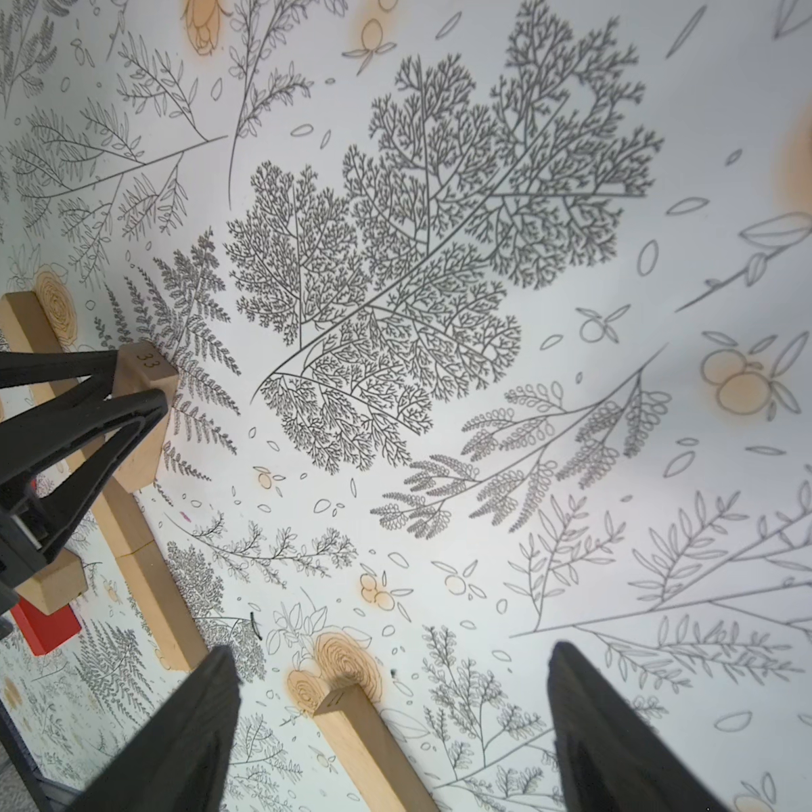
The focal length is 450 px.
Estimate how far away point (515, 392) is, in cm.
13.7
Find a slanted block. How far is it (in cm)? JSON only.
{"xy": [57, 584], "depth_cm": 33.1}
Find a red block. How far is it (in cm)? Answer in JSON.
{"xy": [49, 630], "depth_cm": 36.7}
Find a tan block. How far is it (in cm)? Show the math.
Pixel: (346, 717)
Endpoints: (348, 774), (396, 743)
Apparent span = sqrt((396 - 348)^2 + (774 - 743)^2) = 57 px
Real span: about 2.7 cm
Distance = focal length * real span / apparent span = 450 * 2.7 / 57 = 21.3 cm
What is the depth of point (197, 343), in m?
0.203
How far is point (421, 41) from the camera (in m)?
0.122
